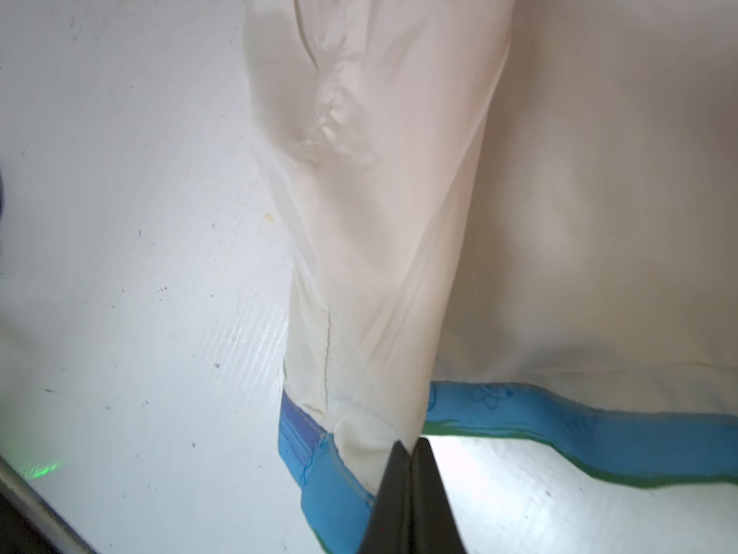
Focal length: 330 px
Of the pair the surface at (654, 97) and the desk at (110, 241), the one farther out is the desk at (110, 241).
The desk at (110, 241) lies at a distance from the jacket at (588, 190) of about 26.3 cm.
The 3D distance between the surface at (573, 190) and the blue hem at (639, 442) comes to 9.7 cm.
